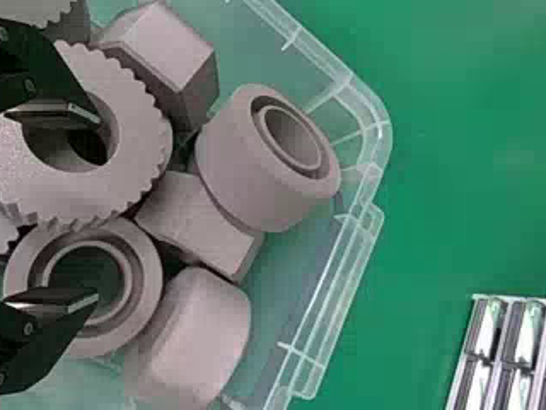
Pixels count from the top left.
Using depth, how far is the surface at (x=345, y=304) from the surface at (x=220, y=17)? 21.2 centimeters
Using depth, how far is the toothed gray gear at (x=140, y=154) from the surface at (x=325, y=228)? 13.2 centimeters
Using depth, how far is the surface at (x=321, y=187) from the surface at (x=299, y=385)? 12.3 centimeters
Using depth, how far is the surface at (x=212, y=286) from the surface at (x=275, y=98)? 14.2 centimeters
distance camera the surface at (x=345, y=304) 23.8 centimeters
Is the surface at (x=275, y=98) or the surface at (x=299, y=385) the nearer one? The surface at (x=299, y=385)
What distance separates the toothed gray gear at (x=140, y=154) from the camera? 23.0 centimeters
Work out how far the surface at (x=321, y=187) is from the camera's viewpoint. 24.5 centimeters
